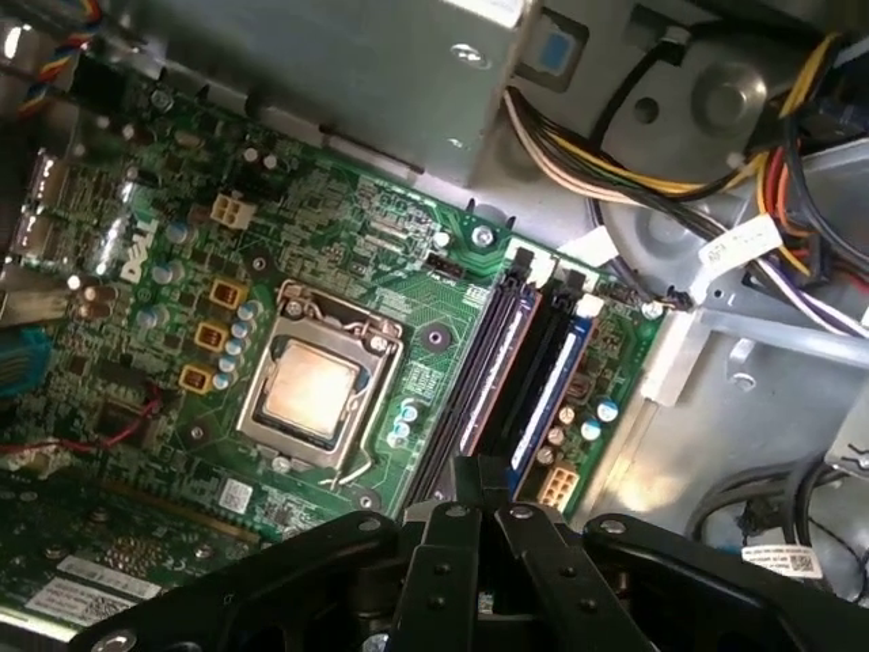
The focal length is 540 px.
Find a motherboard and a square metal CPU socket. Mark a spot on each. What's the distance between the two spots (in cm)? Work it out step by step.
Motherboard: pixel (291, 332), depth ≈ 21.0 cm
Square metal CPU socket: pixel (330, 359), depth ≈ 21.0 cm
Gap in the image plane ≈ 1.9 cm
Depth gap = 21.0 − 21.0 = 0.0 cm
Distance = √(gap in the image plane² + depth gap²) = √(1.9² + 0.0²) = 1.9 cm
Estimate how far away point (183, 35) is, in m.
0.149
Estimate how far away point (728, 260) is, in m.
0.184
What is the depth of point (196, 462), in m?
0.222
